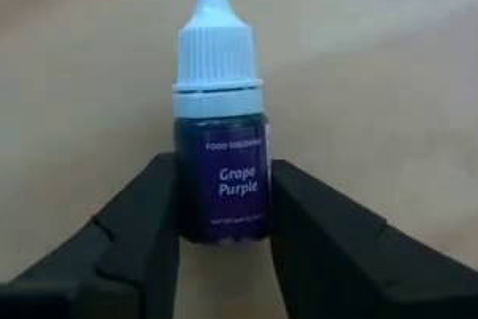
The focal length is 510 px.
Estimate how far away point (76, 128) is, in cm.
12.0
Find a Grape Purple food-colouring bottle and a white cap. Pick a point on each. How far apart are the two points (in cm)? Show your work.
Grape Purple food-colouring bottle: pixel (223, 160), depth ~ 9.1 cm
White cap: pixel (220, 84), depth ~ 9.3 cm
Gap in the image plane ~ 1.4 cm
Depth gap = 9.3 - 9.1 = 0.2 cm
Distance = sqrt(gap in the image plane**2 + depth gap**2) = sqrt(1.4**2 + 0.2**2) = 1.4 cm
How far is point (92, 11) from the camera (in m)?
0.124
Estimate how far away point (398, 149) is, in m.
0.117
